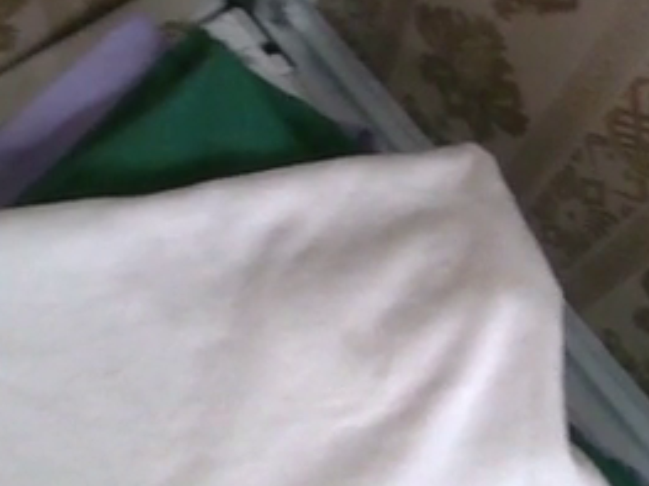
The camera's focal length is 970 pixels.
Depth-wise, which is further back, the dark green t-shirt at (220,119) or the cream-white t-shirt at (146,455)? the dark green t-shirt
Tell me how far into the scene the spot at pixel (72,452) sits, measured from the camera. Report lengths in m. 0.293 meters
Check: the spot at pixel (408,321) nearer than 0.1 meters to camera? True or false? false
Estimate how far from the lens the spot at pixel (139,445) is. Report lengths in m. 0.296 meters
